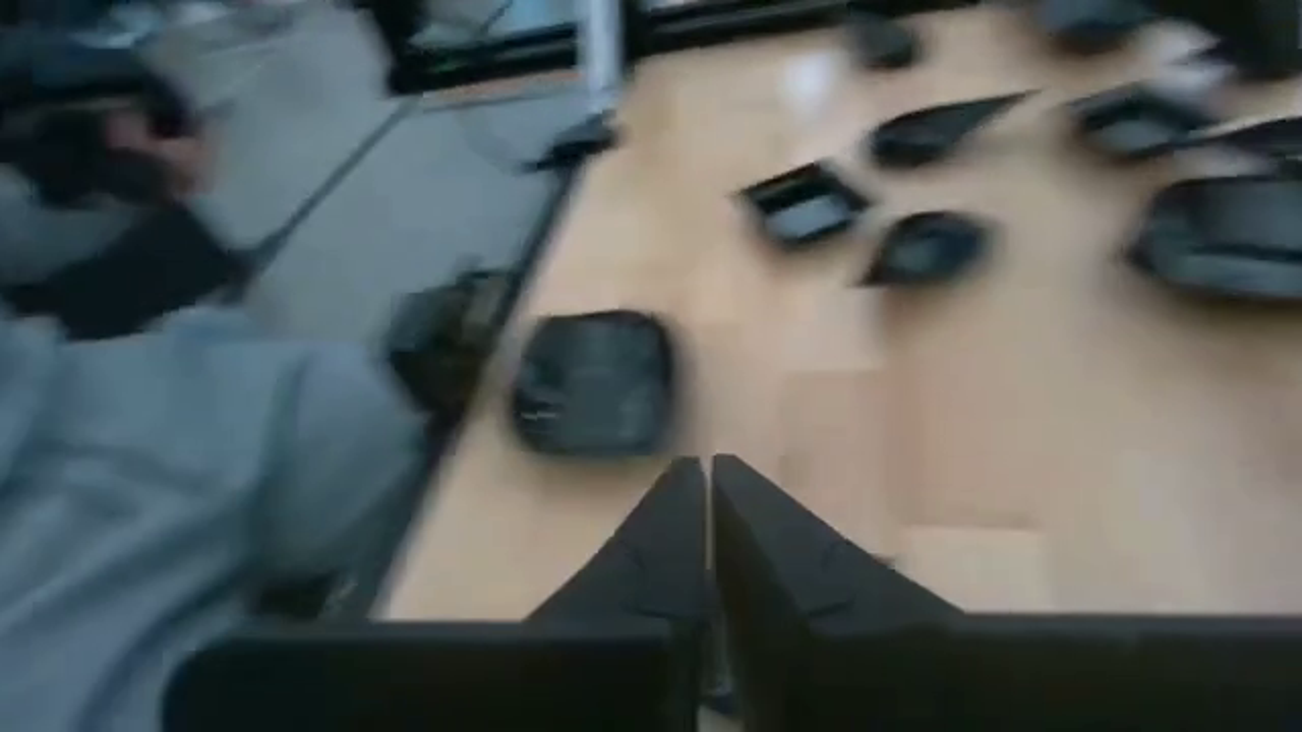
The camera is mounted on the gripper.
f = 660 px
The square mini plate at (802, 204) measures 5.7 centimeters across.
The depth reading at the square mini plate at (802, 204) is 38.0 centimeters.
